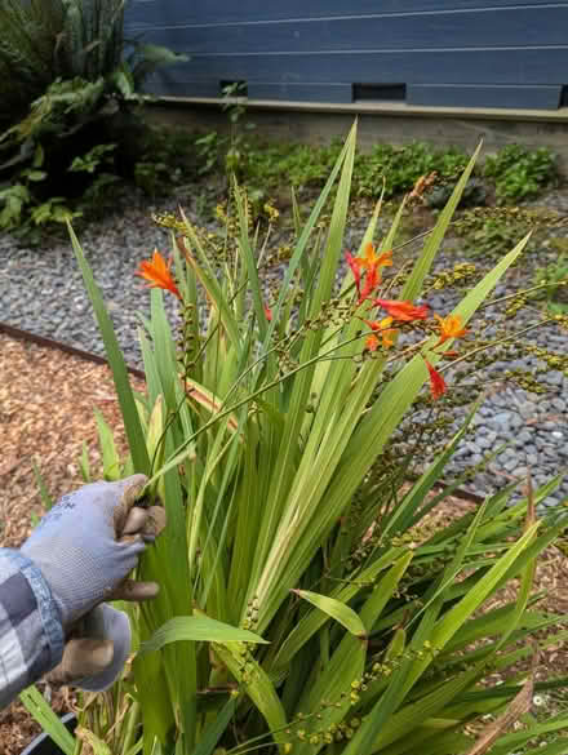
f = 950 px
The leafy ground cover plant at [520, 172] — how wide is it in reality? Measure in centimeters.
Somewhere near 31.8 cm.
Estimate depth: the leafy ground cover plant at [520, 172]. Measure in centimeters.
I'd say 433.6 cm.
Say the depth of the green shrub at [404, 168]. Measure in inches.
The depth is 182.2 in.
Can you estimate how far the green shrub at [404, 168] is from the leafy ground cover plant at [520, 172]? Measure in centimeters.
About 58.0 cm apart.
